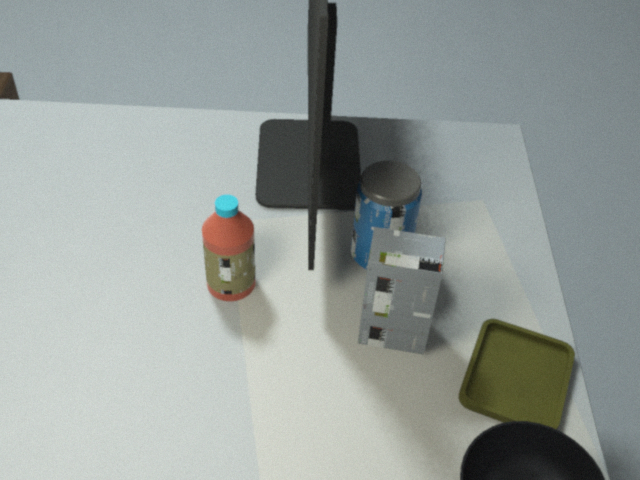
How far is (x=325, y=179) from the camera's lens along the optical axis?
126.7 centimetres

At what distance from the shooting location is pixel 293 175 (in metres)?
1.27

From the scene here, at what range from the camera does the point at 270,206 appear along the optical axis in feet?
4.02

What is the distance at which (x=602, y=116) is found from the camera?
103.58 inches

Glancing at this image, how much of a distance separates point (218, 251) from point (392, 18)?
2.21 meters

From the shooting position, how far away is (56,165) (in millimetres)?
1278

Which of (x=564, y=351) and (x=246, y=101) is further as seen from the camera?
(x=246, y=101)

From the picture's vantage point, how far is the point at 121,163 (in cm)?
128.8

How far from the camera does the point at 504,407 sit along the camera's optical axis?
3.245ft

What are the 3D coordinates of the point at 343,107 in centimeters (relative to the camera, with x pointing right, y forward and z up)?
(7.8, 260.4, 43.9)

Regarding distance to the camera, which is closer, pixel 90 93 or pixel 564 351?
pixel 564 351

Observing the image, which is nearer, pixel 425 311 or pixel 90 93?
pixel 425 311

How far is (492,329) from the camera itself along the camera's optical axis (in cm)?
107.5

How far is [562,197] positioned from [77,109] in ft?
4.91

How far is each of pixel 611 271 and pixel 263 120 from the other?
120.4cm

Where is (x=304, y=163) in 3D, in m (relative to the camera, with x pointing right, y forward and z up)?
(-0.025, 1.292, 0.126)

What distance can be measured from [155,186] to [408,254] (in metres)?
0.49
